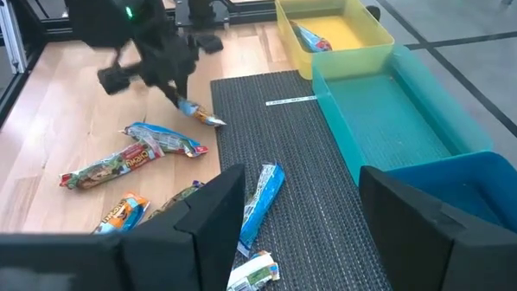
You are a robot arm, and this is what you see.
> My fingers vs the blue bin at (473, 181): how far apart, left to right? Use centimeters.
27.1 cm to the right
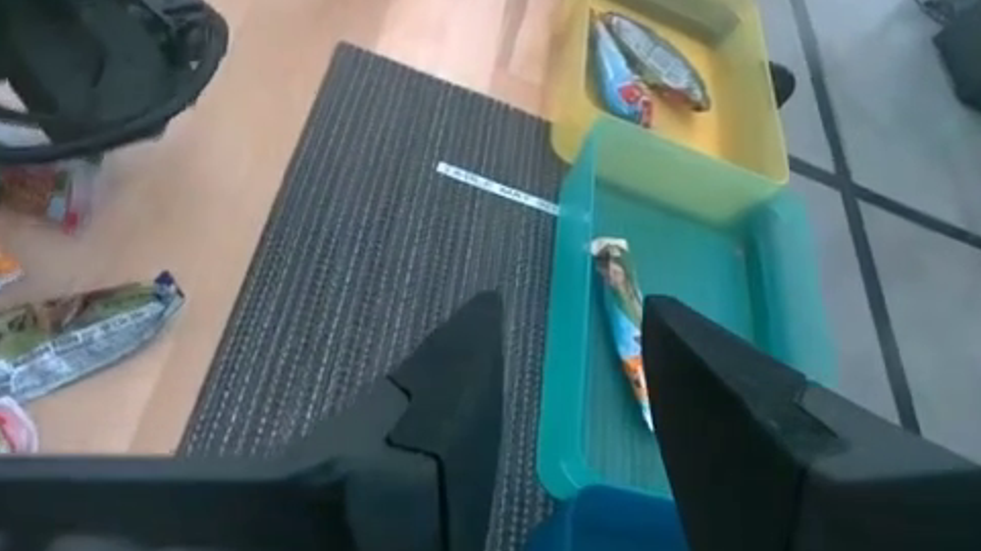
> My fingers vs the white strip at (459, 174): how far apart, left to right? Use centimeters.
4.9 cm to the left
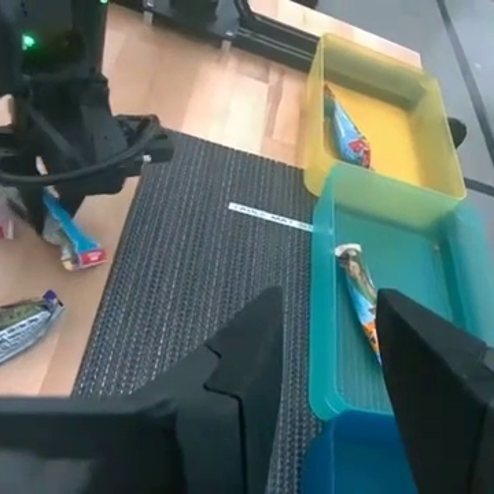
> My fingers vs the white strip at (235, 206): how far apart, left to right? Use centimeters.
6.8 cm to the left
